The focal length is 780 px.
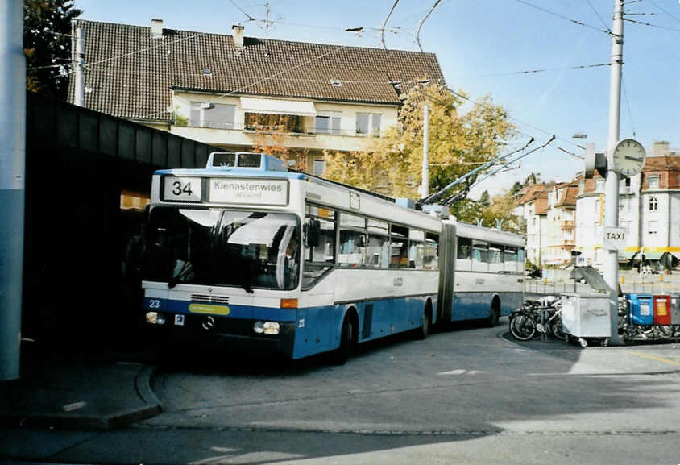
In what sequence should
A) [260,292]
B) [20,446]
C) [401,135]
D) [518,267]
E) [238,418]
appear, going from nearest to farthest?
[20,446] < [238,418] < [260,292] < [518,267] < [401,135]

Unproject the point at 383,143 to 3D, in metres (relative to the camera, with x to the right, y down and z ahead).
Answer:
(2.21, -4.51, 39.31)

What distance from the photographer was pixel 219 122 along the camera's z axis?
155ft

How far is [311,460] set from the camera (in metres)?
6.41

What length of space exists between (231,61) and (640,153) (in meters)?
38.1

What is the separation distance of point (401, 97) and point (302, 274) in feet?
101

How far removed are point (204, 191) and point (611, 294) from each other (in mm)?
10019

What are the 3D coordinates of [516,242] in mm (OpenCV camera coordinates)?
(5705, 339, 25266)

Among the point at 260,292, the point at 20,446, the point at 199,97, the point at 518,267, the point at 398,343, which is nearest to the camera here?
the point at 20,446

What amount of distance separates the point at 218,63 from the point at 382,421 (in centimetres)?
4537

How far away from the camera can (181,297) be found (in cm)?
1087

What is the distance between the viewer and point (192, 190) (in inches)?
435

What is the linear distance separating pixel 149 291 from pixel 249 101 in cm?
3670

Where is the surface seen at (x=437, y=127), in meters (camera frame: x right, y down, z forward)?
(4.67, -5.03, 37.47)

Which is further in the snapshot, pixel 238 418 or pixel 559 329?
pixel 559 329

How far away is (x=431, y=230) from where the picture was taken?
60.5ft

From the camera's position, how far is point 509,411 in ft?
29.6

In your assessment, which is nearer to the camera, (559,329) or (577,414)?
(577,414)

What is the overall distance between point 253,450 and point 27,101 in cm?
690

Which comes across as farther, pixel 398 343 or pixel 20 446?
pixel 398 343

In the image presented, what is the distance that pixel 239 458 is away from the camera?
6422 mm

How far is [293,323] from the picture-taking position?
34.6 ft

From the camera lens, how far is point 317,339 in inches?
451
